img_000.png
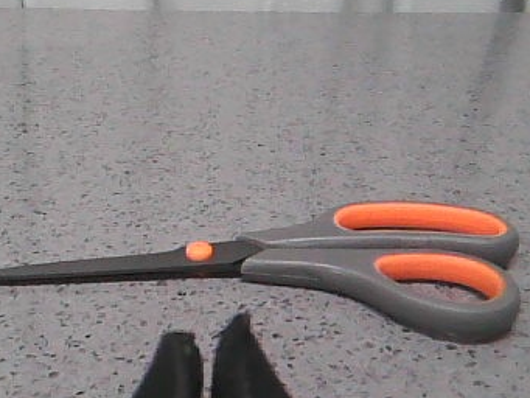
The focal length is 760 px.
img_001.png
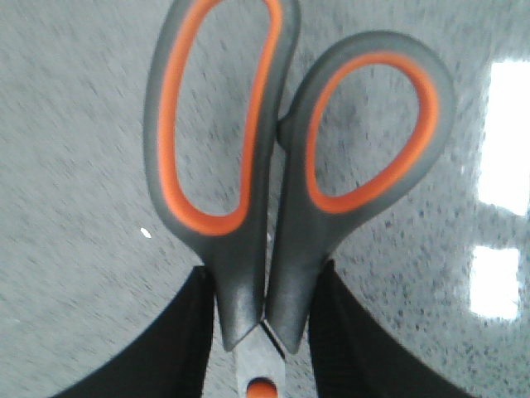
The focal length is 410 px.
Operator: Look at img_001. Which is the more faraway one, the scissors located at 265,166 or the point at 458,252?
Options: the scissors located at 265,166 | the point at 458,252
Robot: the point at 458,252
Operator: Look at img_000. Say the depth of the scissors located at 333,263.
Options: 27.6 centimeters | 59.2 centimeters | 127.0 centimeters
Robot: 27.6 centimeters
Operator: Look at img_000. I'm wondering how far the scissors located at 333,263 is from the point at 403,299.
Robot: 2.8 centimeters.
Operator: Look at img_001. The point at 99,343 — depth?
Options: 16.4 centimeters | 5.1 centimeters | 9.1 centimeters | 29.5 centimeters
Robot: 29.5 centimeters
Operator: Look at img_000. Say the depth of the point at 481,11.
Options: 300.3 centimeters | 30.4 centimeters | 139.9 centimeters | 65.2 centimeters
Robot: 65.2 centimeters
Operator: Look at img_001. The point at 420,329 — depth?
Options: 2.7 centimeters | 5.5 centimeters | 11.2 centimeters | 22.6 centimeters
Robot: 22.6 centimeters
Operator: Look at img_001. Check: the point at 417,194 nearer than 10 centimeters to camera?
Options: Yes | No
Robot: No
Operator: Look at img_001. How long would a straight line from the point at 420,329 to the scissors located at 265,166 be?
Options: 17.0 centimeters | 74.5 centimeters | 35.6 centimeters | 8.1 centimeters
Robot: 17.0 centimeters
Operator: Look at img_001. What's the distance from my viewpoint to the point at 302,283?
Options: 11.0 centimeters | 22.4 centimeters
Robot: 11.0 centimeters
